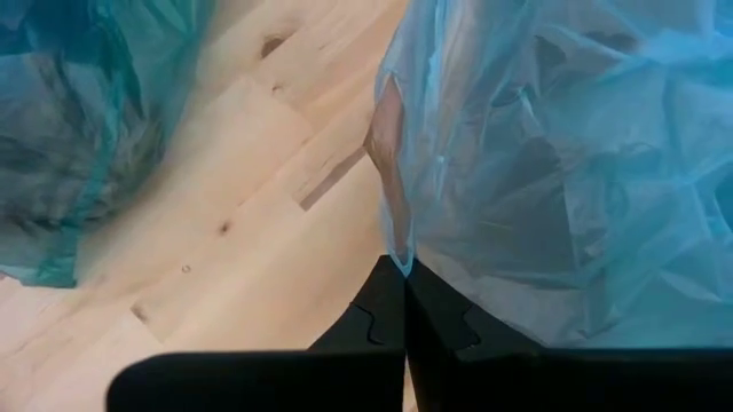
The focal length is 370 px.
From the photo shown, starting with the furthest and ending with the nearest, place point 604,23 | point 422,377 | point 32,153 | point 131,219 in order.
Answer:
1. point 131,219
2. point 32,153
3. point 604,23
4. point 422,377

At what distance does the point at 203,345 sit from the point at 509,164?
0.267m

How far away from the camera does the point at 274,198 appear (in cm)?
32.2

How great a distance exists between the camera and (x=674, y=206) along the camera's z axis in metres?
0.212

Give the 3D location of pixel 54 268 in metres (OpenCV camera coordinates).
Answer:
(-0.237, 0.044, 0.276)

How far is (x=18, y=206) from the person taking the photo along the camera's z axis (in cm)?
23.9

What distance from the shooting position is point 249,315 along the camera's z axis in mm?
304

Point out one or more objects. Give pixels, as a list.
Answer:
- pale blue bag (394, 243)

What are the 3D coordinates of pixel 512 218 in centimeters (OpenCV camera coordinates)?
(7.5, 0.5, 19.5)

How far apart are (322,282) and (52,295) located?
0.215m

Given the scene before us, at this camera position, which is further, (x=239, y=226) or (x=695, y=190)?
(x=239, y=226)

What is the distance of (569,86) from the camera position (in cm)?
20.0

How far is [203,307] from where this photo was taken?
0.302m

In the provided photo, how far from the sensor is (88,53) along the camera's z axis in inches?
10.32

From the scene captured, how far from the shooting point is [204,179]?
1.049 ft

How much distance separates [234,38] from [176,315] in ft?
0.827

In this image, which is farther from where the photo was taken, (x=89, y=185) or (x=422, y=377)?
(x=89, y=185)

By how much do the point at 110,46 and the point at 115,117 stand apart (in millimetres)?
56
